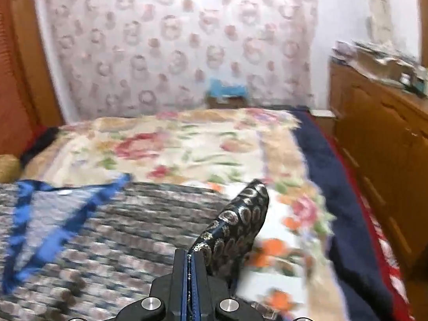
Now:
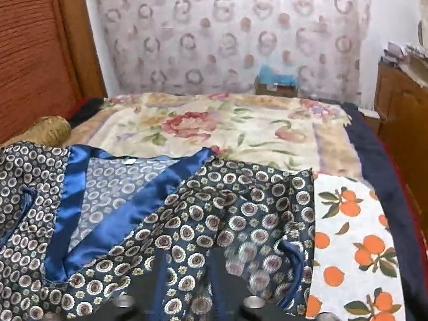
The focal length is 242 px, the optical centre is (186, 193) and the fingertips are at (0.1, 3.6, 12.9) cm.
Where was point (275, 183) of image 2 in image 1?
[181, 200]
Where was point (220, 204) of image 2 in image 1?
[128, 223]
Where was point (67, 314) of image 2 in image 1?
[15, 318]
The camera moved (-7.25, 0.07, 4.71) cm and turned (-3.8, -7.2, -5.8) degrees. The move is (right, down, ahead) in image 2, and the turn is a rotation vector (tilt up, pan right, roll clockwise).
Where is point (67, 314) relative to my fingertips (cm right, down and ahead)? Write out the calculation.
Match in image 1: (15, 318)
Lens distortion: too large to triangulate
Estimated depth ≈ 17.8 cm
Right of the camera ≈ -10.7 cm
Down from the camera ≈ 10.8 cm
Offset = (right, down, depth) - fingertips = (-10.7, 10.8, 17.8) - (0.1, 3.6, 12.9) = (-10.8, 7.2, 4.9) cm
If I closed now, would that point be between the fingertips? no
